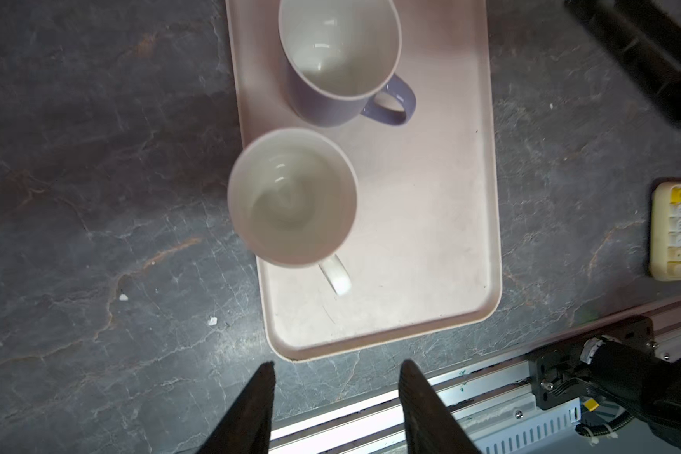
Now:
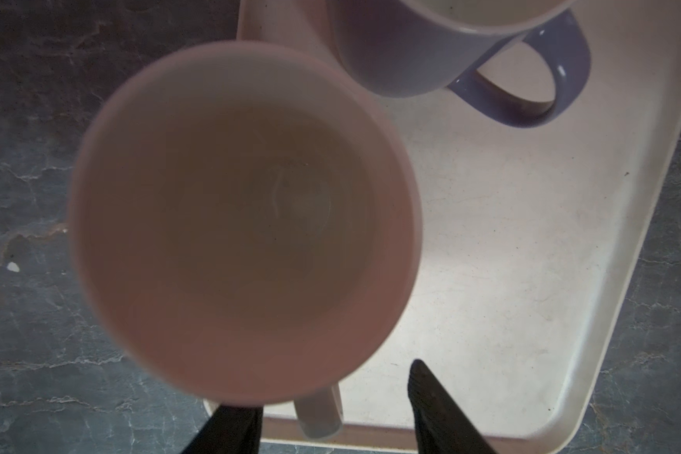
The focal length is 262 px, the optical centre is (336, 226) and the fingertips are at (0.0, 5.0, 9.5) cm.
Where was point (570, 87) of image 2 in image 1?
[409, 104]
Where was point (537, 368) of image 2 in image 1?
[468, 261]
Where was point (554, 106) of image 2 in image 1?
[406, 112]
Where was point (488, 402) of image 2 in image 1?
[446, 294]
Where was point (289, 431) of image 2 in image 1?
[327, 350]
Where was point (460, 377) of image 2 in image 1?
[424, 283]
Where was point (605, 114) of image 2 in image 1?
[450, 102]
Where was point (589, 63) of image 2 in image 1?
[412, 92]
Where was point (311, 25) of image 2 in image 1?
[277, 101]
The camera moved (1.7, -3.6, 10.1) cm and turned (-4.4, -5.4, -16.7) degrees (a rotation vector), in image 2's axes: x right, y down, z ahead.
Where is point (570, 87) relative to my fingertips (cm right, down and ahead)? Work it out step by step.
Same point in image 1: (409, 104)
Lens distortion: small, but non-square pixels can throw off triangulation
Depth by eye: about 9.5 cm
Right of the camera: about 8.5 cm
Down from the camera: about -4.7 cm
Offset = (right, down, depth) - fingertips = (8.5, -4.7, 9.5) - (0.0, 5.0, 9.5) = (8.5, -9.7, 0.0) cm
Would closing now pinch that exact spot? no
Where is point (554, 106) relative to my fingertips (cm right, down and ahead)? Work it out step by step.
Same point in image 1: (406, 112)
Lens distortion: small, but non-square pixels can throw off triangulation
Depth by eye: about 10.2 cm
Right of the camera: about 8.5 cm
Down from the camera: about -4.4 cm
Offset = (right, down, depth) - fingertips = (8.5, -4.4, 10.2) - (0.0, 5.0, 9.5) = (8.5, -9.4, 0.7) cm
Would closing now pinch that exact spot? no
